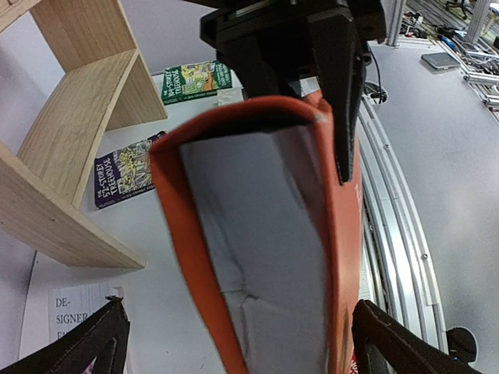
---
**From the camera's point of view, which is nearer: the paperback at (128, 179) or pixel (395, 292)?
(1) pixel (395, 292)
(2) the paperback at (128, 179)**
1

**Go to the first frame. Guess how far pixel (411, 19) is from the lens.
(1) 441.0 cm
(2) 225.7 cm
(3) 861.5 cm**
2

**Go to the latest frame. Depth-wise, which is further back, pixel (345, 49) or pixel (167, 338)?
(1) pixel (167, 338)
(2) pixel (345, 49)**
1

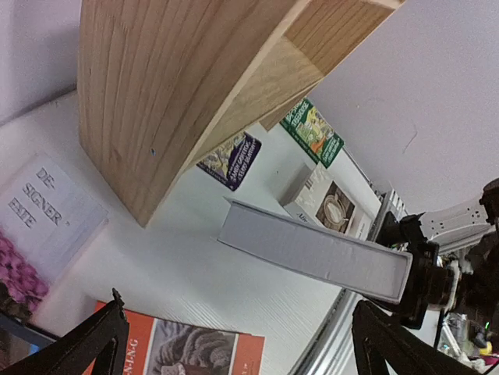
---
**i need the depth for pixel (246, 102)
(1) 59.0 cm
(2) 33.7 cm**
2

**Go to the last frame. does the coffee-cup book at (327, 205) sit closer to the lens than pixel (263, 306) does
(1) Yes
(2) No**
2

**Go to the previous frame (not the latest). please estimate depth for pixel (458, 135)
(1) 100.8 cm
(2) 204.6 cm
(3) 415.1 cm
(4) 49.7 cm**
4

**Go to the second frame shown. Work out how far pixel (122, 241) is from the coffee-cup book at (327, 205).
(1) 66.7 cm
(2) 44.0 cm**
2

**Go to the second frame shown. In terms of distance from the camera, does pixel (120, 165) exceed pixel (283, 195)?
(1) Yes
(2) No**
2

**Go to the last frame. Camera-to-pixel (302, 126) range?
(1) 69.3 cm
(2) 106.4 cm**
1

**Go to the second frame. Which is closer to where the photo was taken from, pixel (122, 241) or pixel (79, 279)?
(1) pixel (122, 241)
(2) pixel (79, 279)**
2

